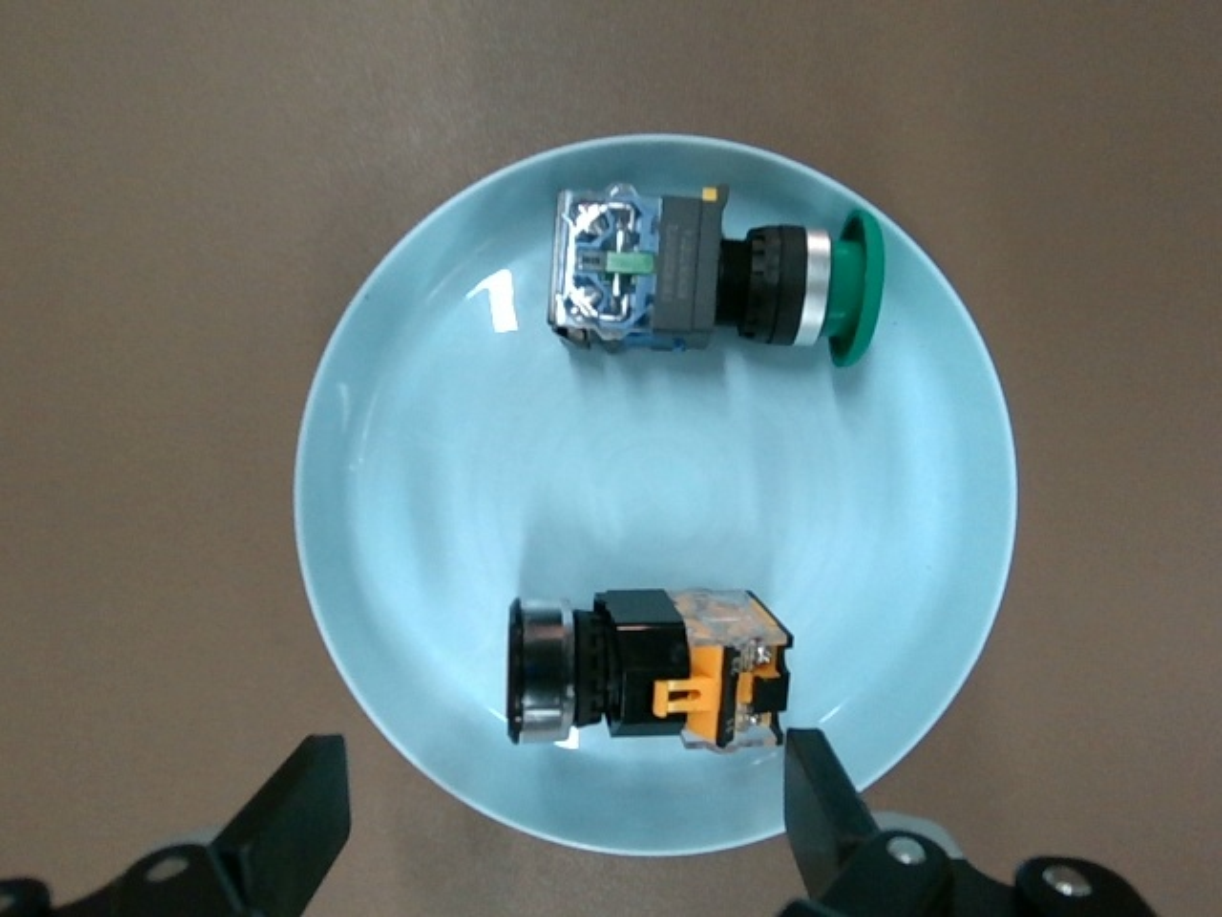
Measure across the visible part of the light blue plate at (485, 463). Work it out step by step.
Actual size ≈ 18.3 cm
Edge pixels: (296, 494), (1014, 494)
Size in the image = 1014 - 296 = 718 px
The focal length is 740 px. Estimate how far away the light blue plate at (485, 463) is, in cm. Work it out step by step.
Distance from the camera = focal length · actual size / size in the image = 740 · 18.3 / 718 = 18.9 cm
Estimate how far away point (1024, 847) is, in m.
0.21
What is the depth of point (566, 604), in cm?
18.1
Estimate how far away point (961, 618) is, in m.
0.20
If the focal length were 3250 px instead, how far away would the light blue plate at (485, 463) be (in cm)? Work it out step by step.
Distance from the camera = focal length · actual size / size in the image = 3250 · 18.3 / 718 = 82.8 cm
